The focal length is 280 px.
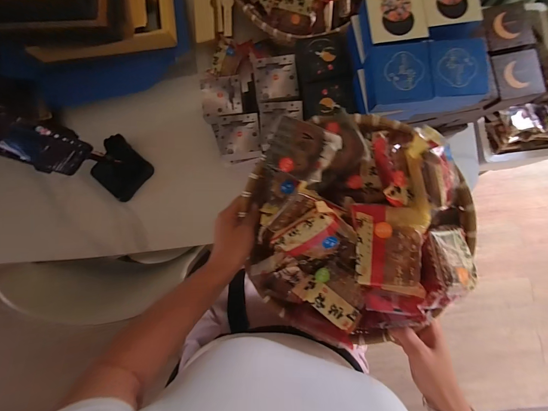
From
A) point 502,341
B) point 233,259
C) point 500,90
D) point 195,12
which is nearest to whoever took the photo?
point 233,259

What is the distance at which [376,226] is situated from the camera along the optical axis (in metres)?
0.356

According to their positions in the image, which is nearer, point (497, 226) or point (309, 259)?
point (309, 259)

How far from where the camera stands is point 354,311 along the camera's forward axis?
385 millimetres

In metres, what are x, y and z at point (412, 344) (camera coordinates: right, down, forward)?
(0.181, 0.181, 0.365)

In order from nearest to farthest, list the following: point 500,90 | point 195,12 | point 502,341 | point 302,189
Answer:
1. point 302,189
2. point 500,90
3. point 195,12
4. point 502,341

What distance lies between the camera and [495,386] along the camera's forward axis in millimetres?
1313

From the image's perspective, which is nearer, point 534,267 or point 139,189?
point 139,189

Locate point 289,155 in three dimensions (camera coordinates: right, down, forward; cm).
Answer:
(2.2, -7.0, 39.8)

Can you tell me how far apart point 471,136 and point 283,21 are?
54.5cm

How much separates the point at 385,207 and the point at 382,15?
0.301m

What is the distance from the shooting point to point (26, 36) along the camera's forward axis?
588mm

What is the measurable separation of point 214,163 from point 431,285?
2.085 feet

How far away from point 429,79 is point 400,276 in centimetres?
29.8

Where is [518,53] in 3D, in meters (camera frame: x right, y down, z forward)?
(0.456, -0.281, 0.521)

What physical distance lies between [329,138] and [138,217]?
58.1 cm

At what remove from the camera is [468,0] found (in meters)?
0.438

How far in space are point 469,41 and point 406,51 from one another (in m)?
0.100

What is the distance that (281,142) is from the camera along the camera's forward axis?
40.2 centimetres

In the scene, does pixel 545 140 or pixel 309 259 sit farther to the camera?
pixel 545 140

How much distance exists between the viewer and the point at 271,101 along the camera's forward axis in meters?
0.566

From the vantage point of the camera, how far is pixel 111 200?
727mm

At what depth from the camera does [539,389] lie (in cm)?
126.5
